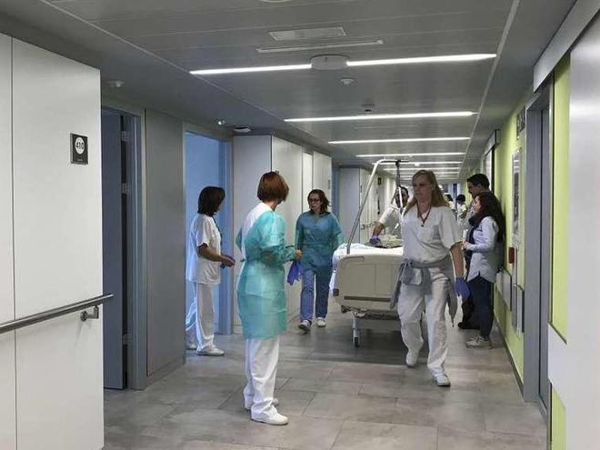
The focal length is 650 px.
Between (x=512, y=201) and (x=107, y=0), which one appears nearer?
(x=107, y=0)

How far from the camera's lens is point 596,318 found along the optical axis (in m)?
2.21

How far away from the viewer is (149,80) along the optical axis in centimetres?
392

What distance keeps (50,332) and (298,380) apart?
2.39 meters

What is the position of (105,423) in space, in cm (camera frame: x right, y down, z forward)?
(-119, 122, 393)

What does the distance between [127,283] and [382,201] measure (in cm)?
1400

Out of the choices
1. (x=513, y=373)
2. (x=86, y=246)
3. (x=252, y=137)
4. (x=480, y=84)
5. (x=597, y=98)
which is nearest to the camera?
(x=597, y=98)

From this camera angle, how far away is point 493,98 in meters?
4.73

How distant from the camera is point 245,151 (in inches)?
261

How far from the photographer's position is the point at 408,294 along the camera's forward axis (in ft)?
16.0

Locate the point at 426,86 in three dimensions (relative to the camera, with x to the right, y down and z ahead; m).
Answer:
(0.84, -0.92, 4.32)

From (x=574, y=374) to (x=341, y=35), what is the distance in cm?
178

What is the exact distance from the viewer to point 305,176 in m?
8.24

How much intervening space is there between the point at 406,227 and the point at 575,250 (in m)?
2.23

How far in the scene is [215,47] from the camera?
10.4 ft

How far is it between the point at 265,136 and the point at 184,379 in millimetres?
2705

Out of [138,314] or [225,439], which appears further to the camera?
[138,314]

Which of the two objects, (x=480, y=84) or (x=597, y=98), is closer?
(x=597, y=98)

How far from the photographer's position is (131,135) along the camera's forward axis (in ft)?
14.9

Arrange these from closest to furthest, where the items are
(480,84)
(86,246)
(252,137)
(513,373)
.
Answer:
(86,246)
(480,84)
(513,373)
(252,137)

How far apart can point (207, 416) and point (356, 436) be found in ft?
3.18

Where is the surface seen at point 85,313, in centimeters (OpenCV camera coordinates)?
(-107, 44, 319)

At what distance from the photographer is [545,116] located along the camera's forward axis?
4.16m
